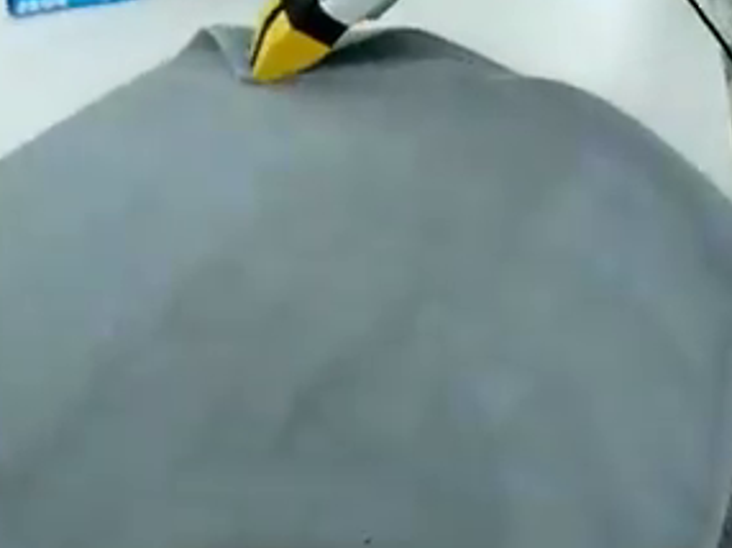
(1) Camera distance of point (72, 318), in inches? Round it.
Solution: 6 in from the camera.
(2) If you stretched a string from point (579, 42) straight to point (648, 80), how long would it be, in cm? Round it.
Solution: That's roughly 7 cm.
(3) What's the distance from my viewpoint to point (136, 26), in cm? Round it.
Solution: Roughly 38 cm.
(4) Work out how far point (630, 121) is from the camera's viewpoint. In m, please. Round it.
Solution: Roughly 0.29 m.
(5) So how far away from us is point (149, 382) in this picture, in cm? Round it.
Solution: The depth is 15 cm.
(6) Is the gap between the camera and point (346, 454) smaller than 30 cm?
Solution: Yes.
